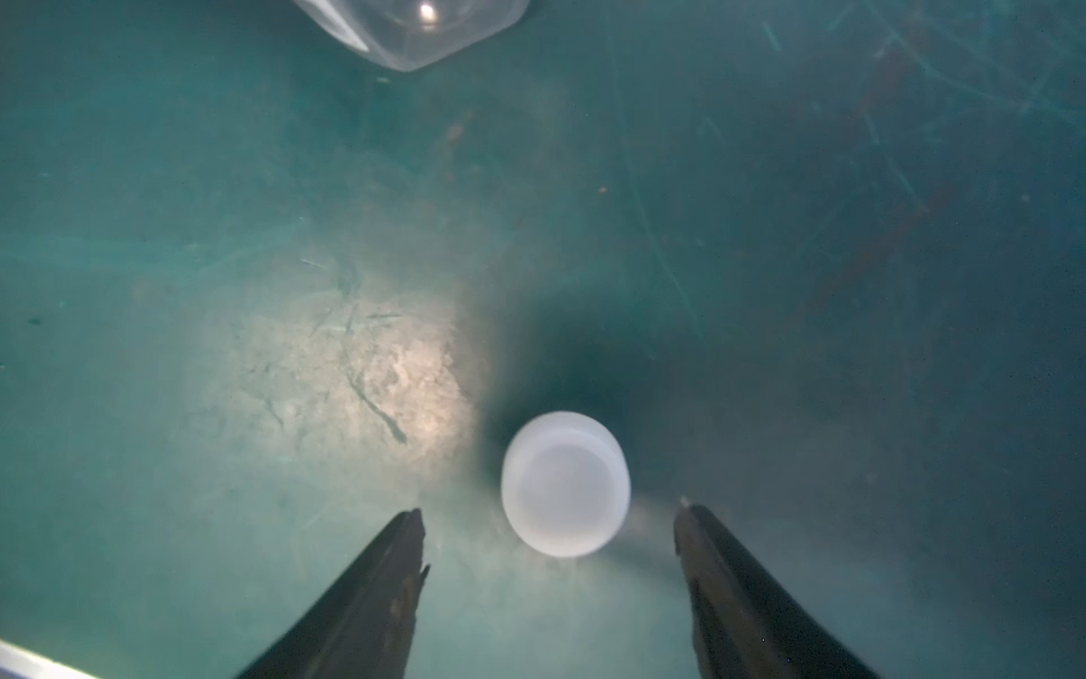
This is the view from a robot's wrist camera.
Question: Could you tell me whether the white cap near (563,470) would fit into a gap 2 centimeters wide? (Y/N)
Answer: N.

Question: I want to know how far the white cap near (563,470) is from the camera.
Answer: About 11.5 centimeters.

